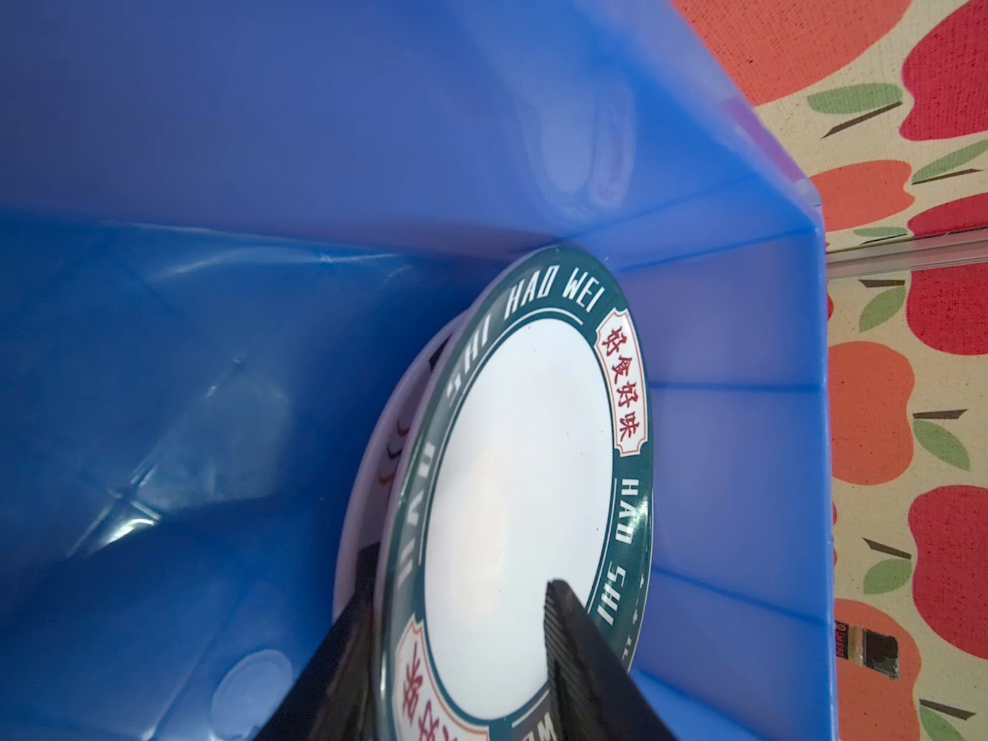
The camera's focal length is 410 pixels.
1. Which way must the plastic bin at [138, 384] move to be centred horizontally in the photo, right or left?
right
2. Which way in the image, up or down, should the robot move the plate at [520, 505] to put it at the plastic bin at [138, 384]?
up
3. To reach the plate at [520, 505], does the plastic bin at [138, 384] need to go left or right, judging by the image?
right
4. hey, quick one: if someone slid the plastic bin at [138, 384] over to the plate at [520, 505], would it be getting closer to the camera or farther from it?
farther
